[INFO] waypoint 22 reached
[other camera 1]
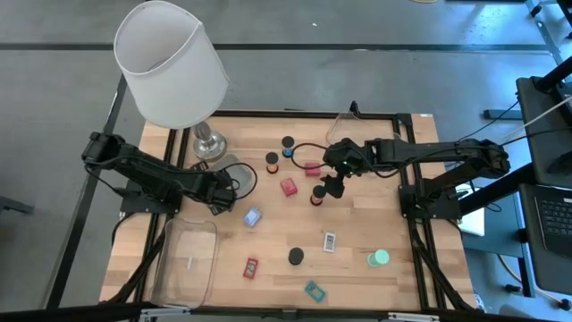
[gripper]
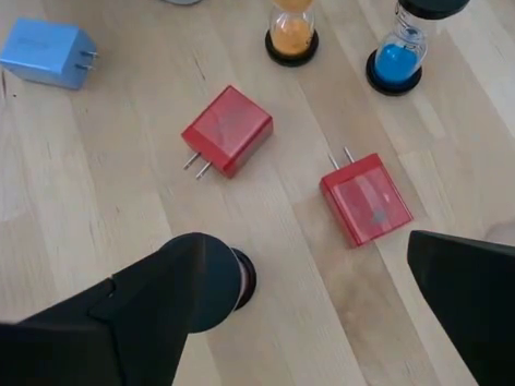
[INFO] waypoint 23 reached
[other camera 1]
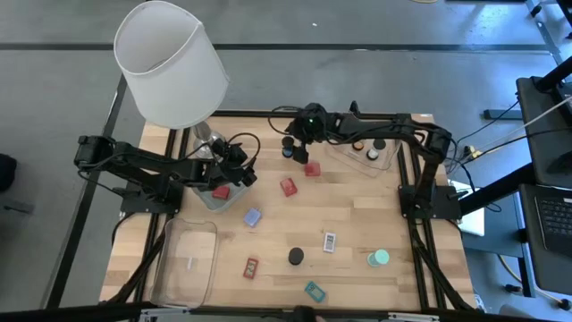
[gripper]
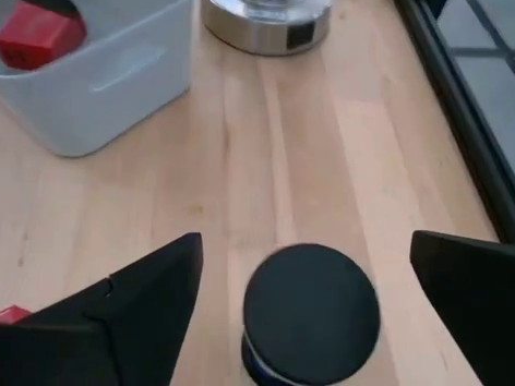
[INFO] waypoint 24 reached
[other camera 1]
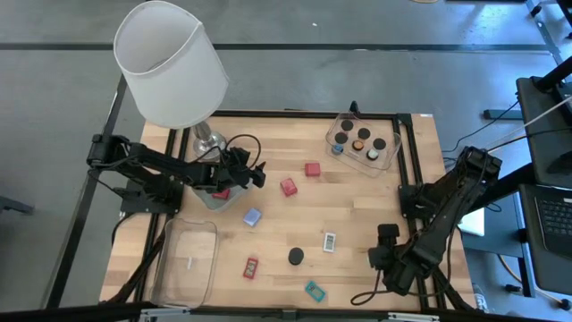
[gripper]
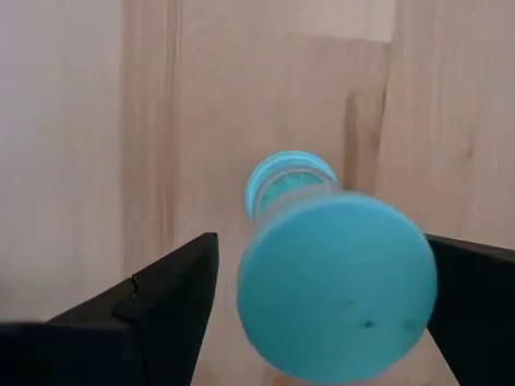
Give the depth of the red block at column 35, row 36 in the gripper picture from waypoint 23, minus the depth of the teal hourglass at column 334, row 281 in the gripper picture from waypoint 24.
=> 7.9 in
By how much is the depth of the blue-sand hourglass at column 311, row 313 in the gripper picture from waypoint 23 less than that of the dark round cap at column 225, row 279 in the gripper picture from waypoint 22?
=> 1.9 in
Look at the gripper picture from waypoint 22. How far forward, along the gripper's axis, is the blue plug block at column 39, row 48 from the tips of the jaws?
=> about 8.3 in
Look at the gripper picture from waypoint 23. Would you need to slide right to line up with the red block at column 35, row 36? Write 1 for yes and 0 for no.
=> 0
